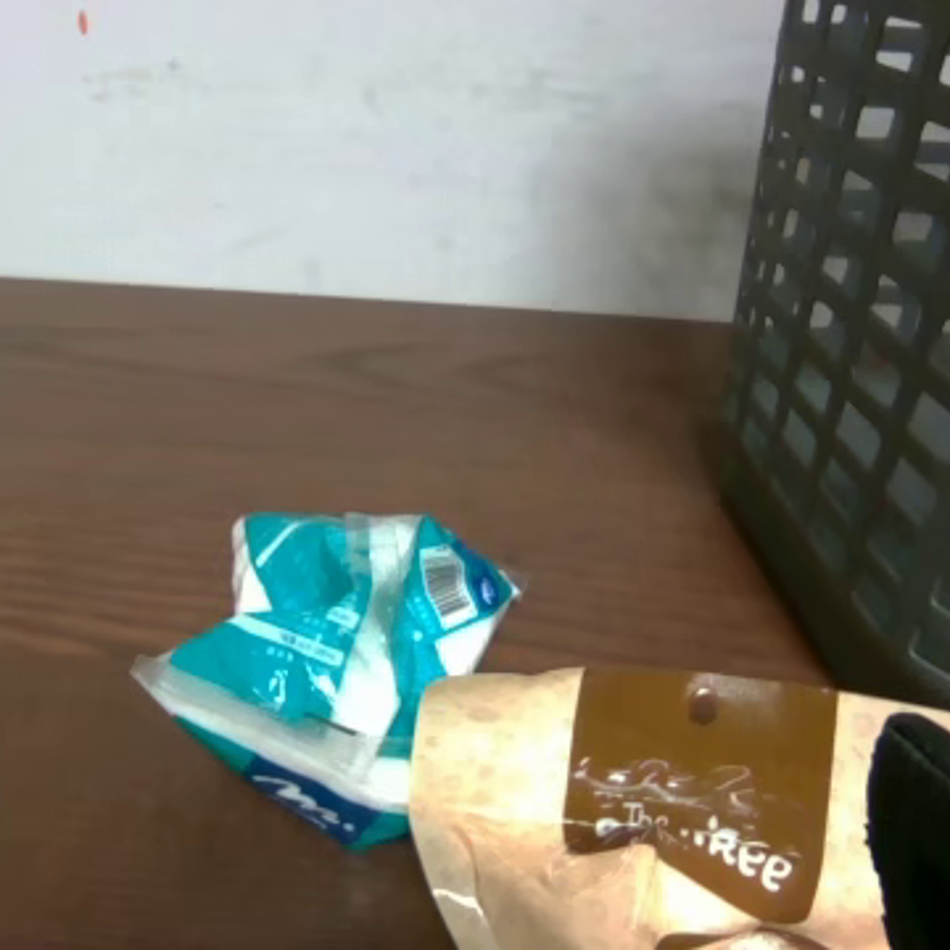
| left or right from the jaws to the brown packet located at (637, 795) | Right |
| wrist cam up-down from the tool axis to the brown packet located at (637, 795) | Down: 0.104 meters |
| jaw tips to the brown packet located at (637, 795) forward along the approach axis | 0.097 meters |
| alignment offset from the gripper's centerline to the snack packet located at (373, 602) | Left: 0.004 meters, down: 0.082 meters |
